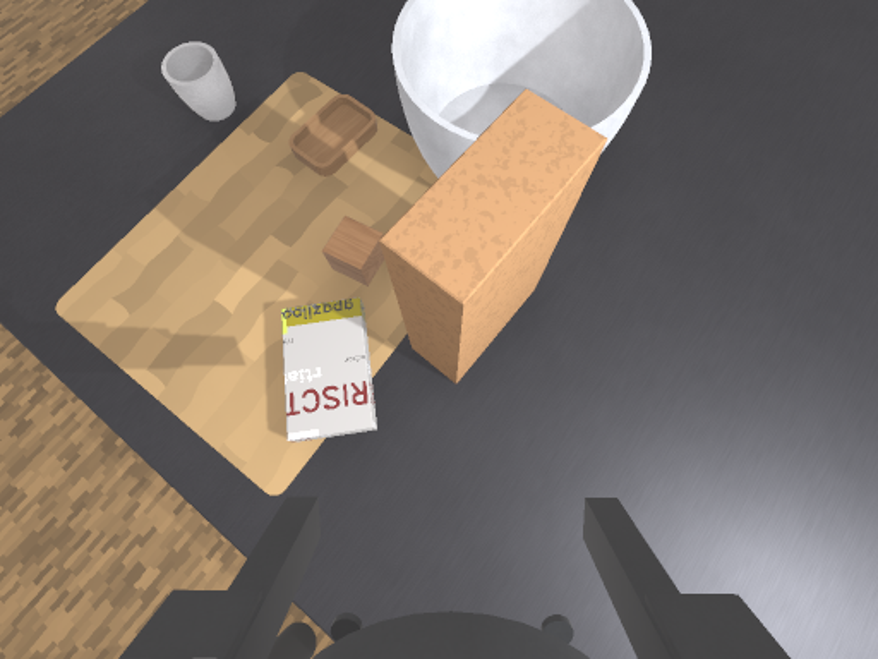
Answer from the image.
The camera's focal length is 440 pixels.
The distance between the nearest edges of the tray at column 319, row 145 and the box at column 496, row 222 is 5.9 in.
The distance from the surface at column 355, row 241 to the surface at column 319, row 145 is 4.7 in.
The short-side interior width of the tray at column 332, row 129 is 1.5 in.
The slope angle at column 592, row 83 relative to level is 76°.
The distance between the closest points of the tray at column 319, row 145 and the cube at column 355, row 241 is 2.5 in.
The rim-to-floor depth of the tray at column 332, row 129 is 0.3 in.
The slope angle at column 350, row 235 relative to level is 0°.
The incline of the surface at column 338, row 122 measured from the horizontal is 1°.
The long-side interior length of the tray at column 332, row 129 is 2.5 in.
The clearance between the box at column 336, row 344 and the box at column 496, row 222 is 1.2 in.
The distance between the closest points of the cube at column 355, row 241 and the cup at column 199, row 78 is 6.5 in.
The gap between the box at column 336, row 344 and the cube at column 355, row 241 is 0.6 in.
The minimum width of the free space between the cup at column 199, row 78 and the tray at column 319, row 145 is 2.6 in.
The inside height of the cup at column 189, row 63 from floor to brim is 1.7 in.
